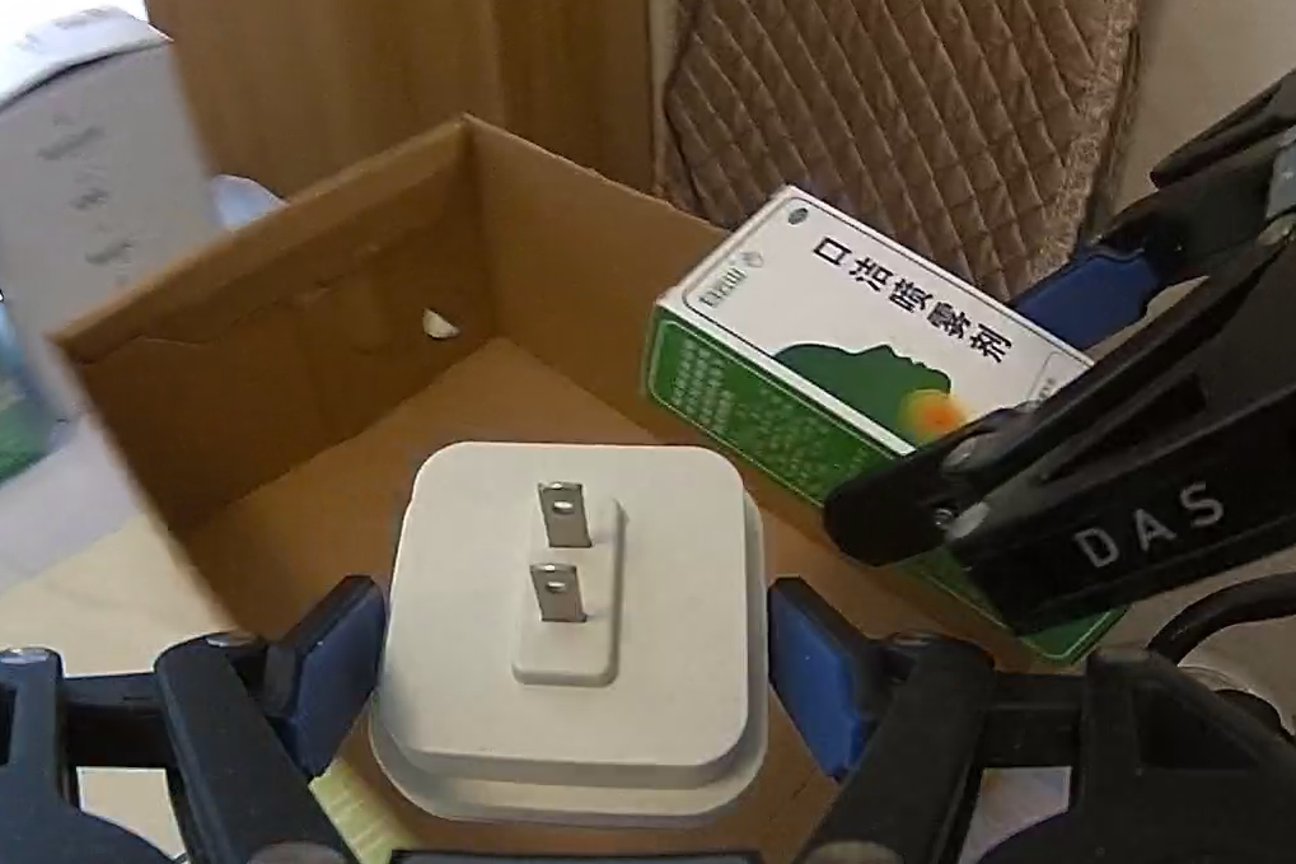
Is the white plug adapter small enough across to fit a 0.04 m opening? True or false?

False.

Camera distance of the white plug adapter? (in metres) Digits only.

0.13

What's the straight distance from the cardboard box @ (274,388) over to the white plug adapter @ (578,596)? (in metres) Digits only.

0.32

